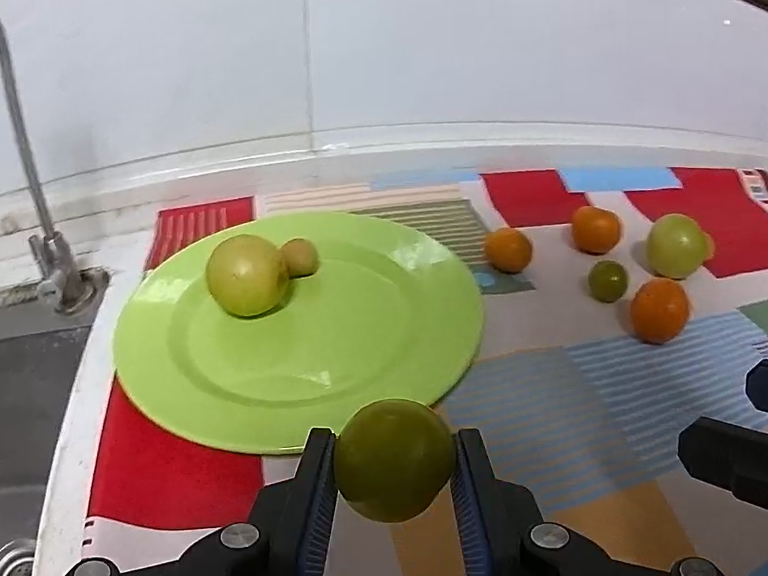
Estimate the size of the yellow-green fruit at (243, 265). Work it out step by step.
Actual size ≈ 5.1 cm
Edge pixels: (234, 235), (259, 316)
Apparent size = √((259 − 234)² + (316 − 235)²) = 85 px
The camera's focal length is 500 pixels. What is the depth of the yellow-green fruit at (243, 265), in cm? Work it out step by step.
Distance = focal length × actual size ÷ apparent size = 500 × 5.1 ÷ 85 = 30.0 cm
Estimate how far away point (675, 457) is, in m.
0.218
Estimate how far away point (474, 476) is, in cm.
9.8
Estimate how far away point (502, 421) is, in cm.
24.2
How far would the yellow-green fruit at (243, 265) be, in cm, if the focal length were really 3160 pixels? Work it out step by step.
Distance = focal length × actual size ÷ apparent size = 3160 × 5.1 ÷ 85 = 189.6 cm
